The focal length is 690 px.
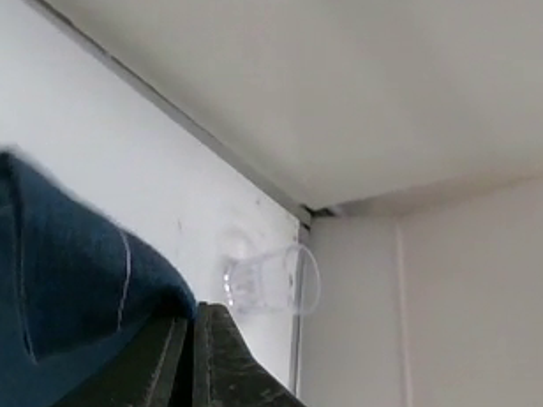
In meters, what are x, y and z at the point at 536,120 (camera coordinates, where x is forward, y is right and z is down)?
(0.820, 0.303, -0.094)

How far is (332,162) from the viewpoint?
3.068ft

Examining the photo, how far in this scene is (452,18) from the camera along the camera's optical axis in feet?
2.186

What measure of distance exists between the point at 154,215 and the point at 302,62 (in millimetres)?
225

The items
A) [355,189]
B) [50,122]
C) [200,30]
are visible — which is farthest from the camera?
[355,189]

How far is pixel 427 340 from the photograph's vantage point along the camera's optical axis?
0.954 metres

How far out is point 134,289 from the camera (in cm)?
13.5

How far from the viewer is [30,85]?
61.7 cm

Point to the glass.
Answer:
[268,284]

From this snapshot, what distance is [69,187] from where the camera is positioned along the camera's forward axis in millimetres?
634

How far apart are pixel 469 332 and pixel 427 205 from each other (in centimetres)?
20.6

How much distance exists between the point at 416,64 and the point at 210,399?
2.236 ft

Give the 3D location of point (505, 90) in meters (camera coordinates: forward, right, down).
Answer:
(0.767, 0.249, -0.120)

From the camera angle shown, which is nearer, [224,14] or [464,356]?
[224,14]

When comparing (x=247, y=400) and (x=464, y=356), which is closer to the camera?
(x=247, y=400)

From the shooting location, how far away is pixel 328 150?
0.901 meters

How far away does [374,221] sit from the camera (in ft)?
3.536

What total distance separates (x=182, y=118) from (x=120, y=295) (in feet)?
2.271
